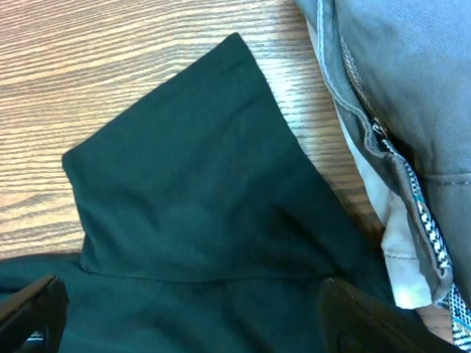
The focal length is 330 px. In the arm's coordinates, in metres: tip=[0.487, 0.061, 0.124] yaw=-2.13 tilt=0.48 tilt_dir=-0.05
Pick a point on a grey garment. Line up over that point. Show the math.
Grey garment: at (419, 53)
Going straight down, the gripper lands at: (239, 224)
Gap right in the picture ≈ 0.064 m
Gap up in the picture ≈ 0.071 m
Picture right, in the arm's axes = (cos(yaw), sin(yaw)) = (cos(-2.13), sin(-2.13)) = (-0.531, -0.848)
Picture up, in the arm's axes = (-sin(yaw), cos(yaw)) = (0.848, -0.531)
Move = gap right × picture right + gap up × picture up = 0.064 × (-0.531, -0.848) + 0.071 × (0.848, -0.531) = (0.026, -0.092) m
Target = tip + move = (0.487, 0.061) + (0.026, -0.092) = (0.513, -0.031) m
Length of the move = √(0.026² + (-0.092)²) = 0.096 m
Lined up to begin with (within 0.02 m)? 0.096 ≥ 0.02, so no
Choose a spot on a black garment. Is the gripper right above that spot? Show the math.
Black garment: at (221, 231)
Going straight down, the gripper lands at: (239, 224)
Gap right in the picture ≈ -0.012 m
Gap up in the picture ≈ -0.005 m
Picture right, in the arm's axes = (cos(yaw), sin(yaw)) = (cos(-2.13), sin(-2.13)) = (-0.531, -0.848)
Picture up, in the arm's axes = (-sin(yaw), cos(yaw)) = (0.848, -0.531)
Move = gap right × picture right + gap up × picture up = -0.012 × (-0.531, -0.848) + (-0.005) × (0.848, -0.531) = (0.002, 0.013) m
Target = tip + move = (0.487, 0.061) + (0.002, 0.013) = (0.489, 0.074) m
Length of the move = √(0.002² + 0.013²) = 0.013 m
Lined up (within 0.02 m)? 0.013 < 0.02, so yes
